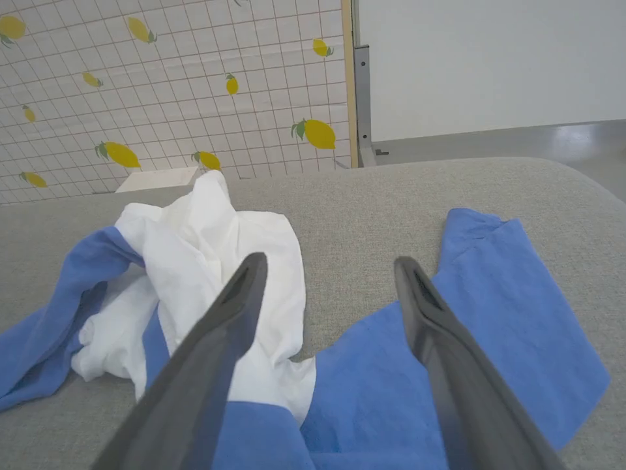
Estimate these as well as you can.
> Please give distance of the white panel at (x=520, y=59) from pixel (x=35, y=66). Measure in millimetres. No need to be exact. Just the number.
1281
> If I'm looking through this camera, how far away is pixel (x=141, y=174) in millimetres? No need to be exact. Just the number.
992
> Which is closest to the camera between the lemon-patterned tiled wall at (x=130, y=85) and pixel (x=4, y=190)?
lemon-patterned tiled wall at (x=130, y=85)
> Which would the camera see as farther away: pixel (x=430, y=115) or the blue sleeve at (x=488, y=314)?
pixel (x=430, y=115)
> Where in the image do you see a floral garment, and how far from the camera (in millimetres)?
floral garment not found
